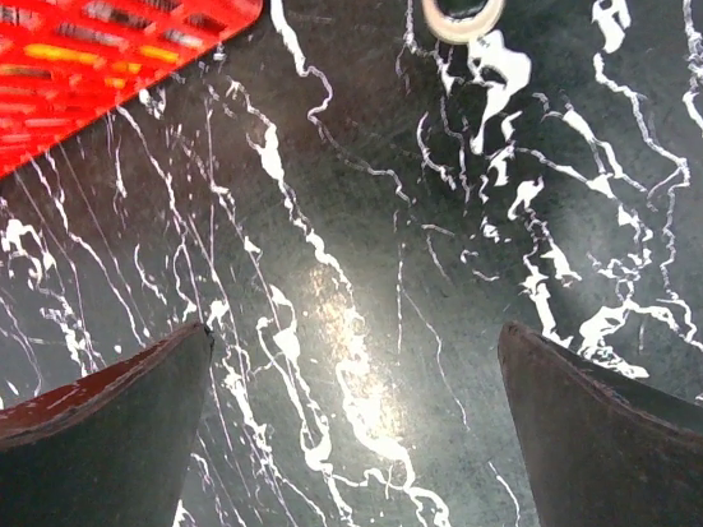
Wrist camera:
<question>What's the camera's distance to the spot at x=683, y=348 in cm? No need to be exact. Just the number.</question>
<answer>25</answer>
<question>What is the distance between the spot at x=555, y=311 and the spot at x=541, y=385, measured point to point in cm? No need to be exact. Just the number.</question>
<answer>16</answer>
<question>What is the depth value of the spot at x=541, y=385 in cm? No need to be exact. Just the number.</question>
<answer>11</answer>
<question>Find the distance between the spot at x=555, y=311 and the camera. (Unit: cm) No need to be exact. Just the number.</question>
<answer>26</answer>
